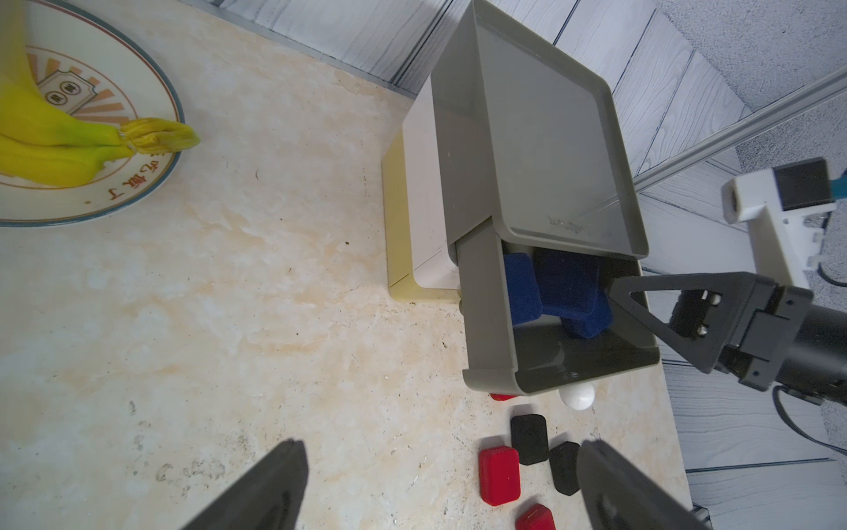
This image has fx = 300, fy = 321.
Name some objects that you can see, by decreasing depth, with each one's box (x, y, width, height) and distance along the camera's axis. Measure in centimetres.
1. black block: [549, 441, 31, 55]; 44.0 cm
2. black block: [510, 414, 38, 52]; 41.5 cm
3. red block: [479, 446, 42, 60]; 37.4 cm
4. blue sponge block: [504, 253, 38, 73]; 25.3 cm
5. white ball: [559, 382, 36, 29]; 25.0 cm

